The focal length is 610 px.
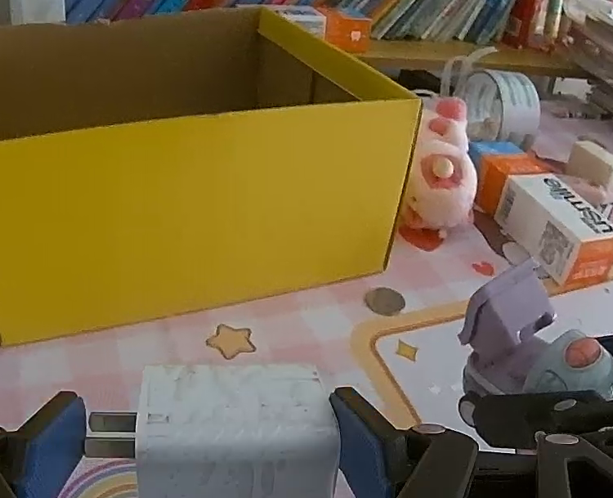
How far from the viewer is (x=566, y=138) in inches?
26.31

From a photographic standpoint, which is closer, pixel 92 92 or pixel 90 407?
pixel 90 407

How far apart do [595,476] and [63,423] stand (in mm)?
102

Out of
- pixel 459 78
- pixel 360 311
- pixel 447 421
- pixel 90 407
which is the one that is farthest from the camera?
pixel 459 78

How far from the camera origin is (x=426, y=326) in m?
0.360

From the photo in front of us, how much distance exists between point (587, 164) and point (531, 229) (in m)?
0.160

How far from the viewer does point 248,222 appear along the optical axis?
12.74 inches

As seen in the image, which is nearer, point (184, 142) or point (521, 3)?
point (184, 142)

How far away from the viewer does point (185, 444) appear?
0.132 metres

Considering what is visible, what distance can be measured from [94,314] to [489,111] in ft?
1.330

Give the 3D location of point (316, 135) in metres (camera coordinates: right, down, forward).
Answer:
(0.006, -0.058, 0.311)

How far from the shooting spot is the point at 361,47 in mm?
668

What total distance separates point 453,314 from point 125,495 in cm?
22.5

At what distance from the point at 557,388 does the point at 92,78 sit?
39.2 centimetres

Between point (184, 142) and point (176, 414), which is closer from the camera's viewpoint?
point (176, 414)

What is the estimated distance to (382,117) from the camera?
0.325m

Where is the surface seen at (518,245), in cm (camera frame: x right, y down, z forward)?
(16.5, -0.3, 45.3)

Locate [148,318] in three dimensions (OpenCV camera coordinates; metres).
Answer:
(-0.087, 0.039, 0.328)

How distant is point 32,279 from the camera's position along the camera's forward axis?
0.921 ft

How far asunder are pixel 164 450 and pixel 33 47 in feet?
1.233

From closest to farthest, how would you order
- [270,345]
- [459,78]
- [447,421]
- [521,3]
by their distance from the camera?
[447,421] < [270,345] < [459,78] < [521,3]

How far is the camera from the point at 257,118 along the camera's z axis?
0.290 metres

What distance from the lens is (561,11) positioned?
32.28 inches
